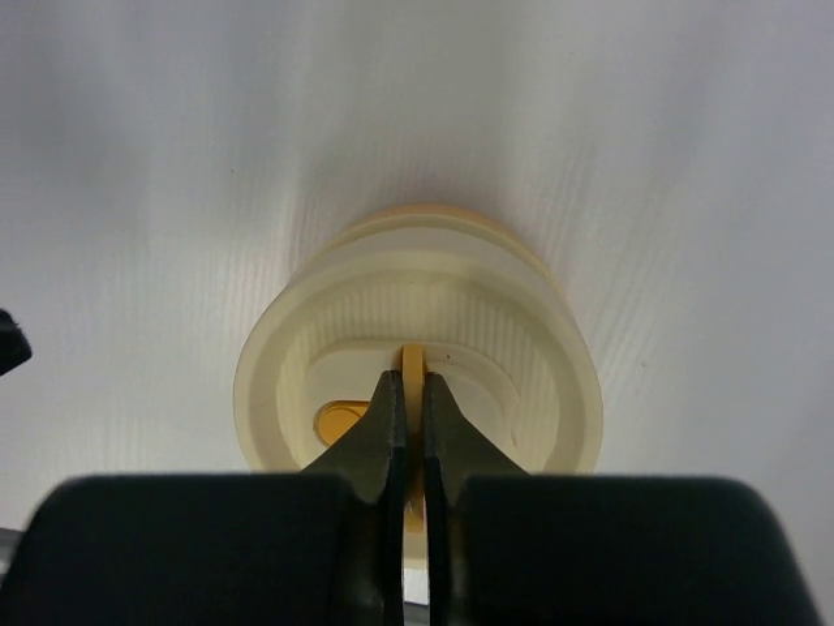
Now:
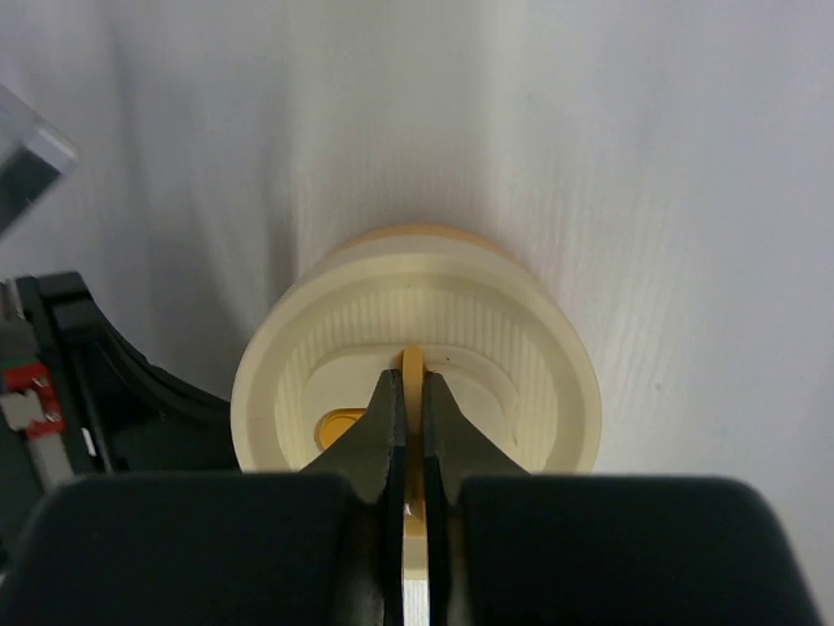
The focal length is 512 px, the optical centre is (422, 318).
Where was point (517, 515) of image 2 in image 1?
on the gripper
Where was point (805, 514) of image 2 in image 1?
hidden
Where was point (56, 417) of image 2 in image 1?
moved
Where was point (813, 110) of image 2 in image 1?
out of view
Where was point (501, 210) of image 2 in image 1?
[516, 194]
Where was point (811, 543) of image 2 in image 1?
hidden
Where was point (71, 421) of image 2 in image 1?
moved
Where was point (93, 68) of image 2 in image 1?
out of view
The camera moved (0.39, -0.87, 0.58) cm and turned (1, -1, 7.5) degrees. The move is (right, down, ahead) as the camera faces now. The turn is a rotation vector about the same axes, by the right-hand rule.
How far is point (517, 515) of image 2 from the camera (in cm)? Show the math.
In image 1: it moves with the camera, so can't triangulate
Depth by eye ≈ 3.3 cm
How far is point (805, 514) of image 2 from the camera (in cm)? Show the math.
In image 1: hidden, so can't triangulate
Depth by eye ≈ 24.6 cm
